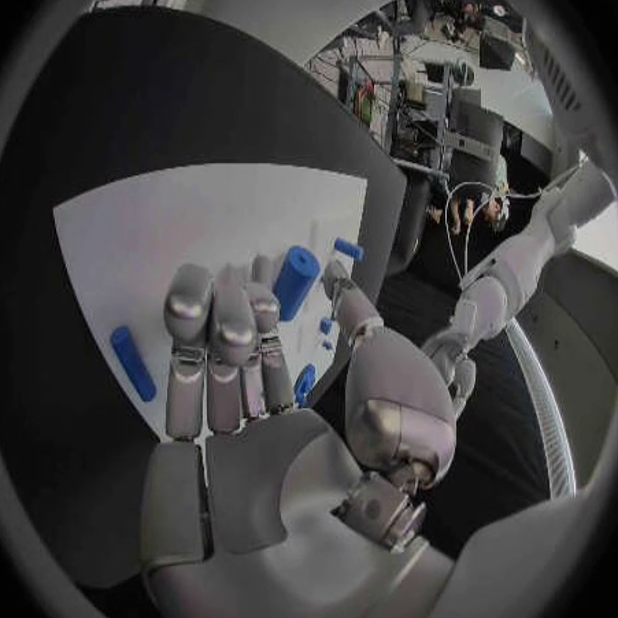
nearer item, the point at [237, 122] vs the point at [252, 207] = point at [237, 122]
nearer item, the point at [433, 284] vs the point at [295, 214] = point at [295, 214]
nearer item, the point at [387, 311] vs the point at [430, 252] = point at [387, 311]
